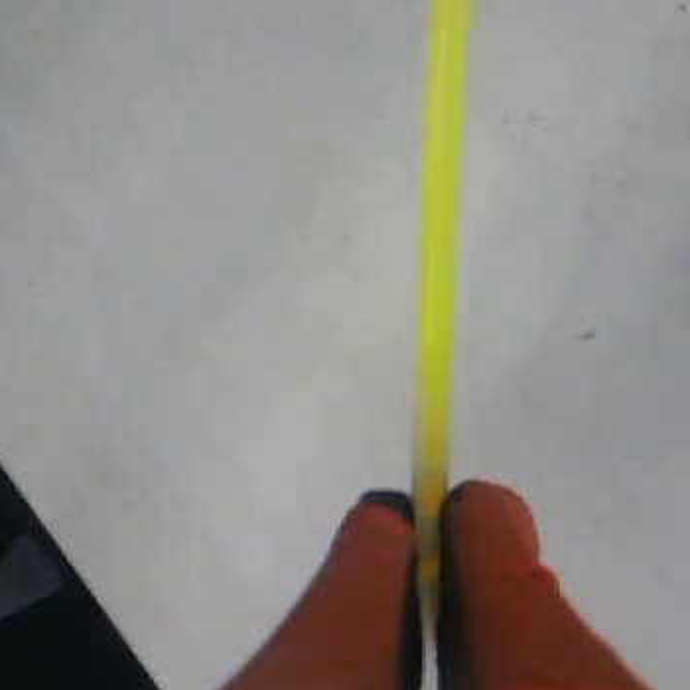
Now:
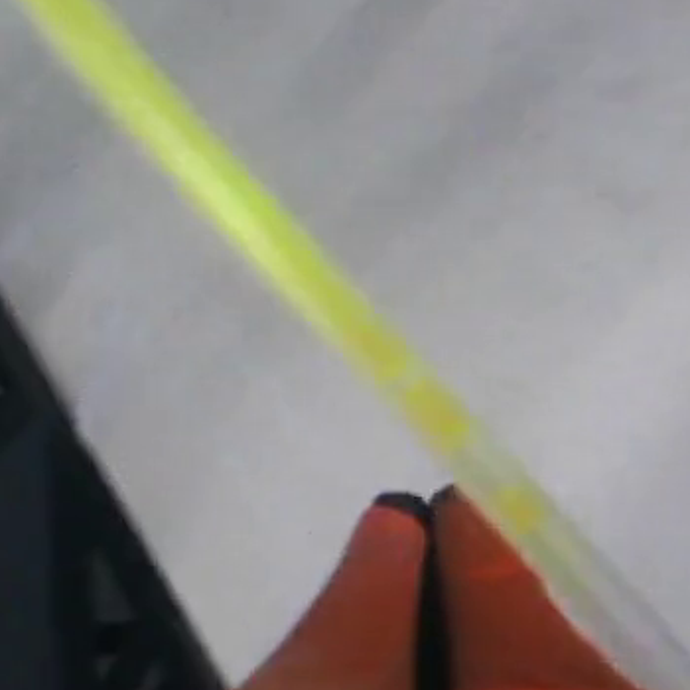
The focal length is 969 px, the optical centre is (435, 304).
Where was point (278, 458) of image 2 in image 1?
[70, 250]
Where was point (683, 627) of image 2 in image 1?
[506, 394]
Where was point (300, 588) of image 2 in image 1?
[109, 389]
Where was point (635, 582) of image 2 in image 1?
[458, 351]
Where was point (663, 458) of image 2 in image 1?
[483, 216]
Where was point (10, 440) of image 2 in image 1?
out of view
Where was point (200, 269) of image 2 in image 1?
out of view
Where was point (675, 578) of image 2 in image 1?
[498, 344]
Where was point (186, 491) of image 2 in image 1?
out of view
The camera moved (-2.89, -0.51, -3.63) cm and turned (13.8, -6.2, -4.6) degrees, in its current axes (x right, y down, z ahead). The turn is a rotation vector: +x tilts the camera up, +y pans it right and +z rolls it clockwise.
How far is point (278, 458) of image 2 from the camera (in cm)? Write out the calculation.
Same point in image 1: (70, 250)
Lens distortion: small
Without the rotation = (70, 250) rotated by (-13.8, 6.2, 4.6) degrees = (178, 459)
Parallax in x = 178 − 278 = -100 px
Pixels from centre = 178 − 435 = -257 px
Depth = (focal length × move right − pixels from centre × move ahead) ÷ parallax = (969 × (-2.89) − (-257) × (-3.63)) ÷ (-100) = (-2800.41 − 932.91) ÷ (-100) = -3733.32 ÷ (-100) = 37.3 cm
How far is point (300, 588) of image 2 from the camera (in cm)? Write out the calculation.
Same point in image 1: (109, 389)
Lens distortion: small
Without the rotation = (109, 389) rotated by (-13.8, 6.2, 4.6) degrees = (194, 604)
Parallax in x = 194 − 300 = -106 px
Pixels from centre = 194 − 435 = -241 px
Depth = (focal length × move right − pixels from centre × move ahead) ÷ parallax = (969 × (-2.89) − (-241) × (-3.63)) ÷ (-106) = (-2800.41 − 874.83) ÷ (-106) = -3675.24 ÷ (-106) = 34.7 cm
